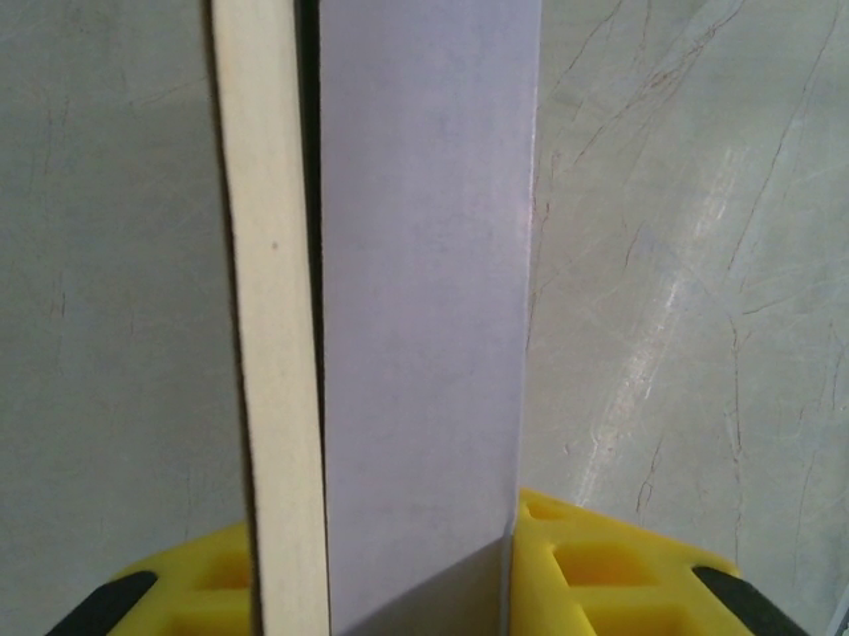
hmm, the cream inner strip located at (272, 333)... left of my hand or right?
Left

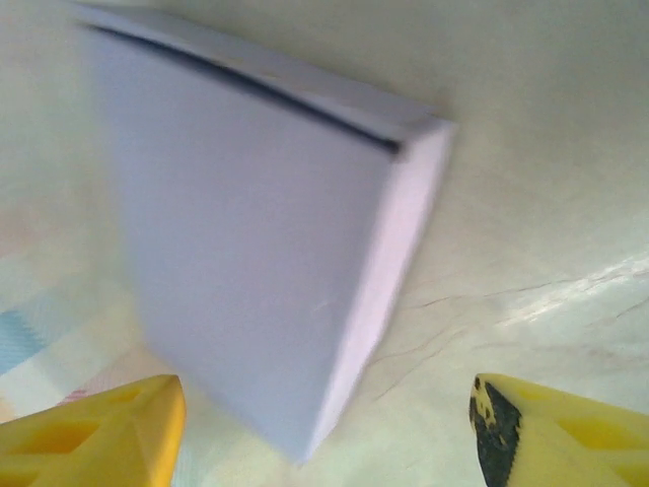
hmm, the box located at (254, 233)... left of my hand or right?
Left

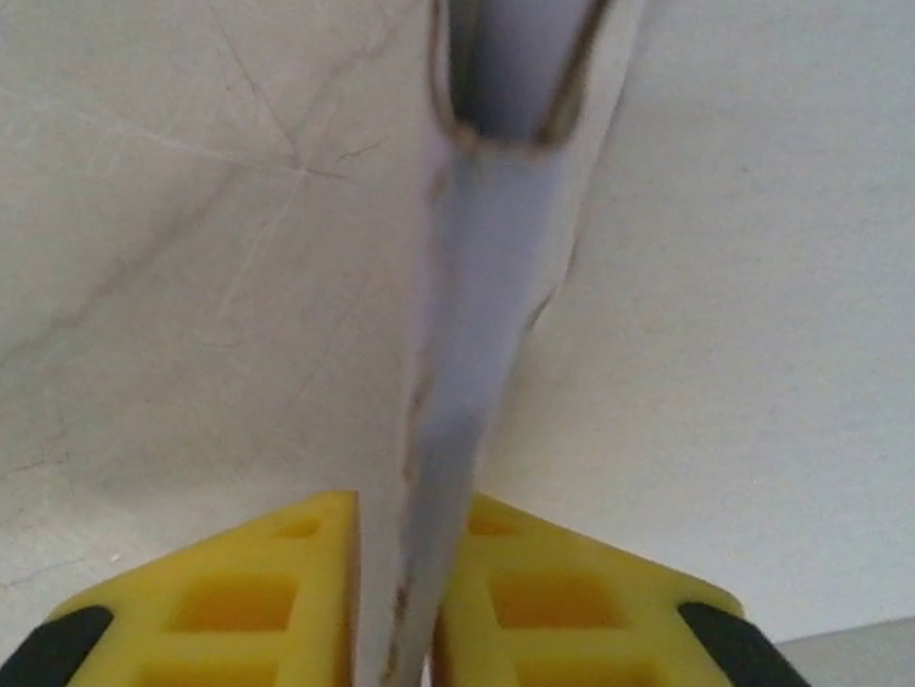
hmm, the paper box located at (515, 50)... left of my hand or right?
Right

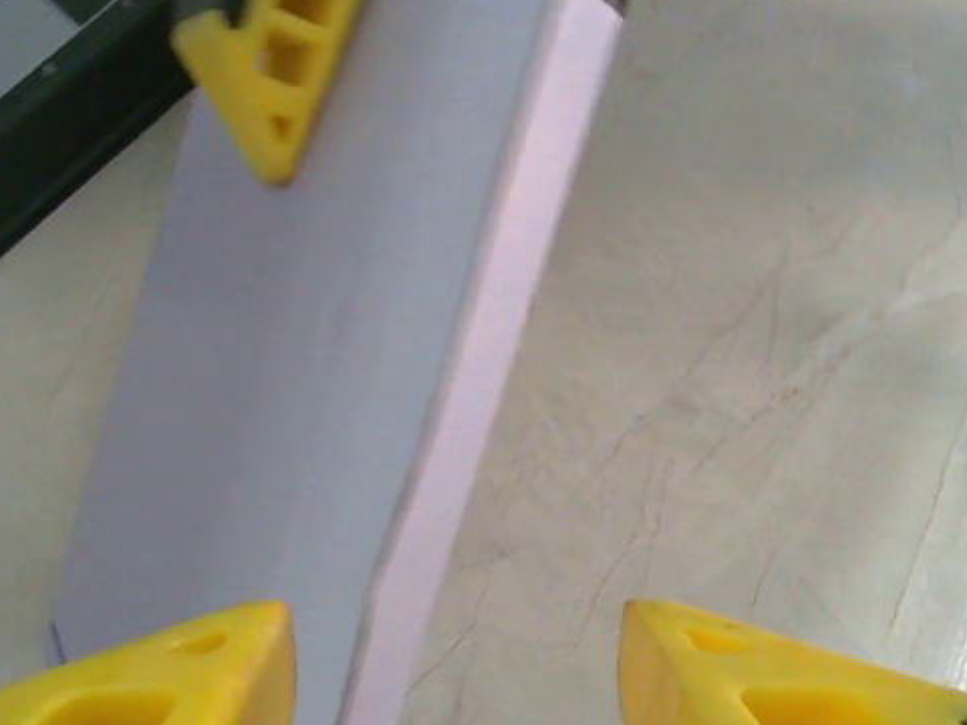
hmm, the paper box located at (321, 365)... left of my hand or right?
Left

